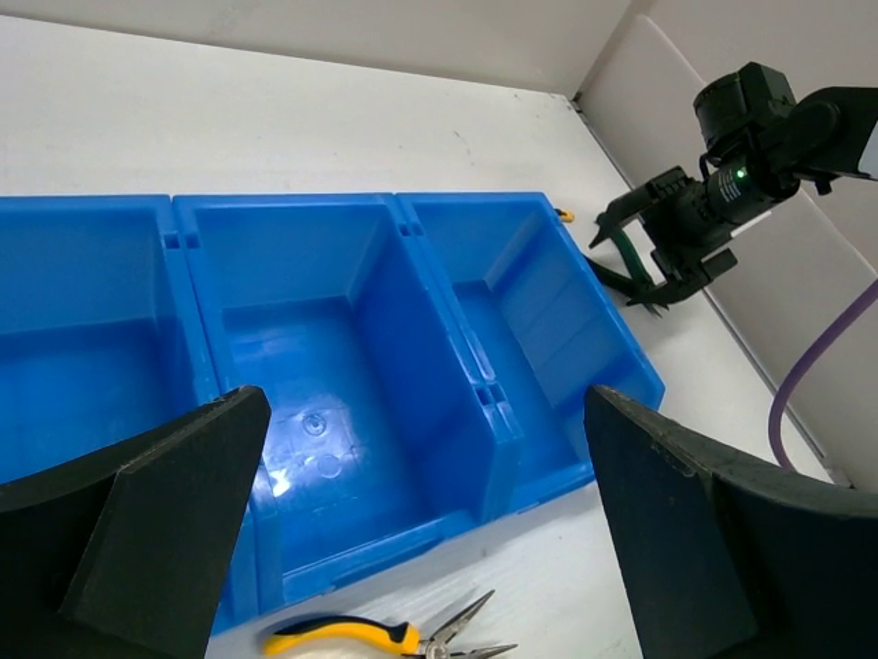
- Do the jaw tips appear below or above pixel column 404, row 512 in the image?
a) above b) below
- a
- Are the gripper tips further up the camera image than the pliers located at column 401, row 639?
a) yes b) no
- a
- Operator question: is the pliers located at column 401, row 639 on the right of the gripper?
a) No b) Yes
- a
